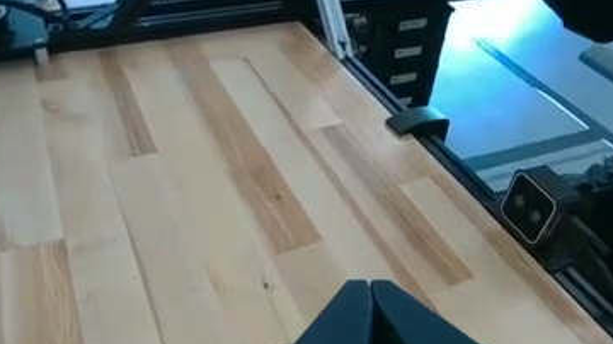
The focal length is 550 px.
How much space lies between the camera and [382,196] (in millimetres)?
466

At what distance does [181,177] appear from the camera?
474mm

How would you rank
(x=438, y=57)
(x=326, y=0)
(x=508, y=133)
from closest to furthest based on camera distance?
(x=326, y=0)
(x=438, y=57)
(x=508, y=133)

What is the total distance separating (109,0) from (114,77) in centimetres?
17.0

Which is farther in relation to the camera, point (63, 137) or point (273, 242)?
point (63, 137)

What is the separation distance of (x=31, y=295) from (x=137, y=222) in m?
0.09

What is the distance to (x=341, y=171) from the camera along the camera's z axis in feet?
1.61

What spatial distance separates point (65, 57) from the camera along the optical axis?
0.63 metres

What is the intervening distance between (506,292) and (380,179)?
5.84 inches

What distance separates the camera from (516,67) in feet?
8.59

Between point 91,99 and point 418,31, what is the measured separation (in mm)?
481

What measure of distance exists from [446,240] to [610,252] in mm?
116

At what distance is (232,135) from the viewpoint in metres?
0.53

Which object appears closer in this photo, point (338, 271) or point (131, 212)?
point (338, 271)

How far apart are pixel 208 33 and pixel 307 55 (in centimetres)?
13.0

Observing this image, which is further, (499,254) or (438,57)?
(438,57)

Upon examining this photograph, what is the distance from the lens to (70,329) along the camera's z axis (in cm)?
34.8

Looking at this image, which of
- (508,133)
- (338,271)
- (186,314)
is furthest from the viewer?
(508,133)

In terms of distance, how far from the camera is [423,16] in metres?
0.82

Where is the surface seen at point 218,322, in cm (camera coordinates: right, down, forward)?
(-5.7, 9.9, 35.8)

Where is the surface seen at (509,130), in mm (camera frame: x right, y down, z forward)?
(808, -163, 2180)

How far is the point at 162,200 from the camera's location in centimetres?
45.0

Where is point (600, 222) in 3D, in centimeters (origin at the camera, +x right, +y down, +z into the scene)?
(24.1, 4.1, 44.2)
